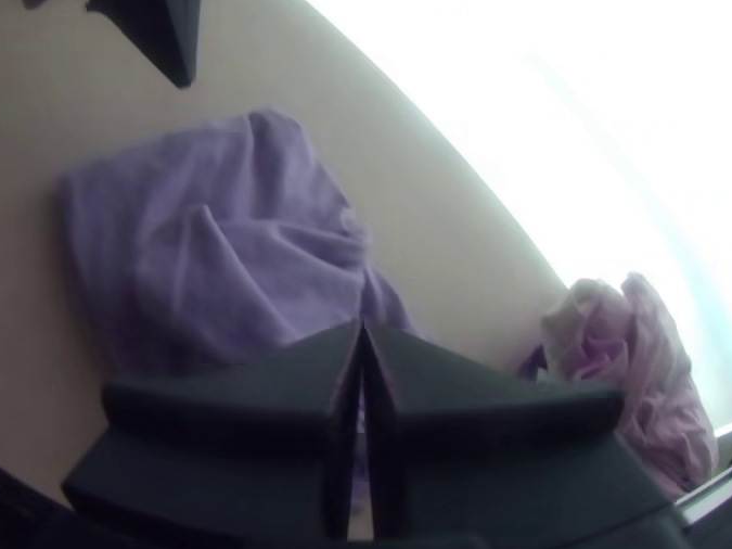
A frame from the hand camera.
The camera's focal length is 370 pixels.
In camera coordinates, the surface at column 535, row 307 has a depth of 396 millimeters.
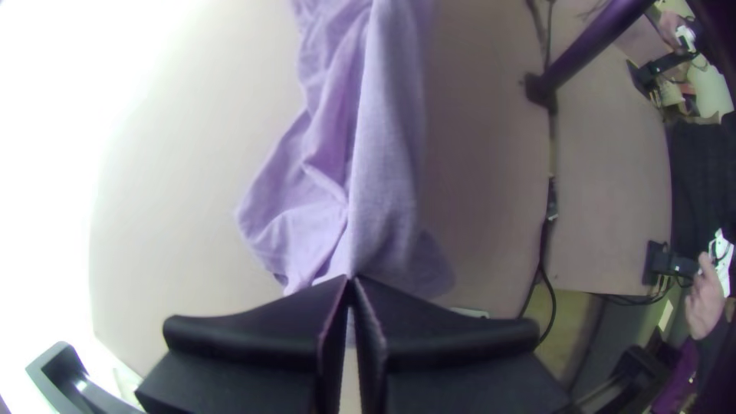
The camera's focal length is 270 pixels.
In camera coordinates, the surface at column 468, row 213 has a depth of 266 millimeters.
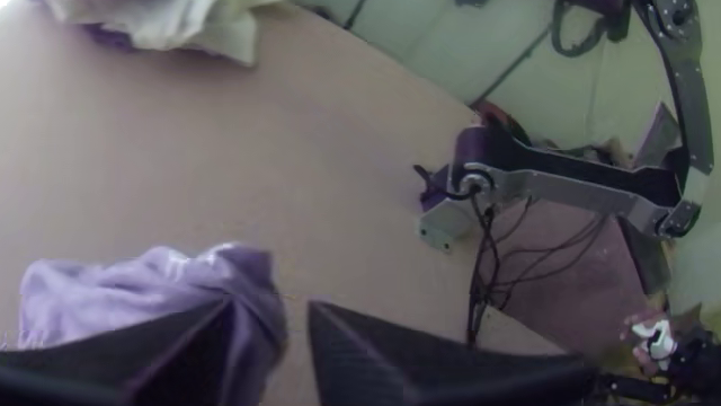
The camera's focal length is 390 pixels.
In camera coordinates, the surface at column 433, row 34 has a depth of 1764 millimeters.
